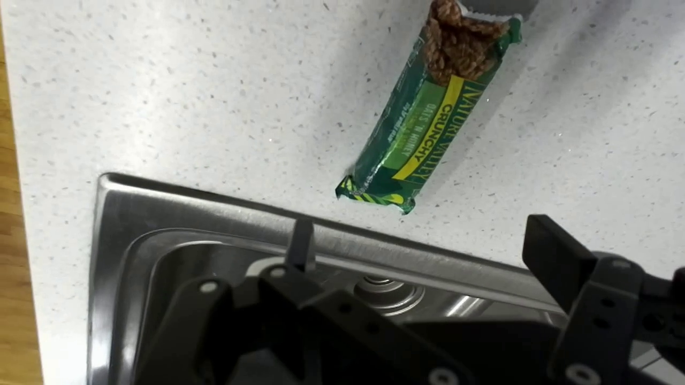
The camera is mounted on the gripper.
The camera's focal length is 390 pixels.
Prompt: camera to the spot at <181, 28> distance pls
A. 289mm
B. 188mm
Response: B.

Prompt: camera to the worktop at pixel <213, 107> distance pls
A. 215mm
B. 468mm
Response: A.

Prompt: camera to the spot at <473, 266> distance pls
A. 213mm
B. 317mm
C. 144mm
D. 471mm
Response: B.

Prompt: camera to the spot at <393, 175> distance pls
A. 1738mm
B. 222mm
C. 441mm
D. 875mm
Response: B.

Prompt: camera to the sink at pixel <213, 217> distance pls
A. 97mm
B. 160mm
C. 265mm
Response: C.

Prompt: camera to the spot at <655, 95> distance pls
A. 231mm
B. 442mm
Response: A.

